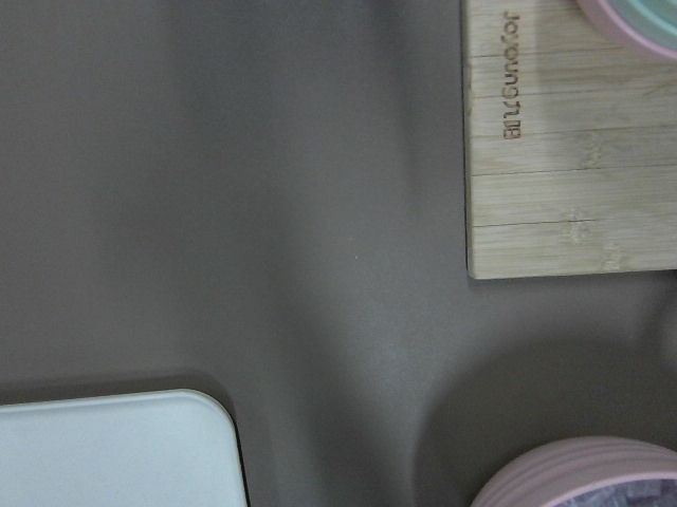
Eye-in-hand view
How far is the point at [311, 346] from me, looking through this camera in inches? Around 12.9 inches
Figure out whether the point at [639, 29] or the point at [104, 474] is nearer the camera. The point at [639, 29]
Depth reading at the point at [434, 354] in inches? Around 12.9 inches
How much distance separates the camera from the point at [217, 78] in inches? Around 11.8 inches
How far is the point at [639, 29] located from the point at [136, 459] in inches? Around 15.4 inches
